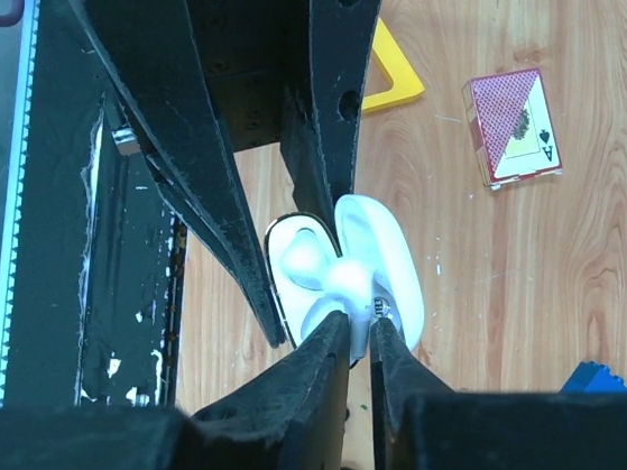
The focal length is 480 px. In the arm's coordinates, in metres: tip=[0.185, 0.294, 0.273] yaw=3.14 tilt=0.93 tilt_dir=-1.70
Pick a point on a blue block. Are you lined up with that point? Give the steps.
Blue block: pixel (591, 378)
Going straight down, the gripper lands at: (325, 301)
Offset right in the image ≈ 0.217 m
Offset up in the image ≈ -0.066 m
Image right, in the arm's axes = (cos(yaw), sin(yaw)) = (cos(3.14), sin(3.14)) = (-1.000, 0.002)
Image up, in the arm's axes = (-sin(yaw), cos(yaw)) = (-0.002, -1.000)
Move = offset right × image right + offset up × image up = 0.217 × (-1.000, 0.002) + (-0.066) × (-0.002, -1.000) = (-0.217, 0.066) m
Goal = tip + move = (0.185, 0.294) + (-0.217, 0.066) = (-0.032, 0.360) m
Distance to move = √((-0.217)² + 0.066²) = 0.227 m
Lined up (within 0.02 m)? 0.227 ≥ 0.02, so no
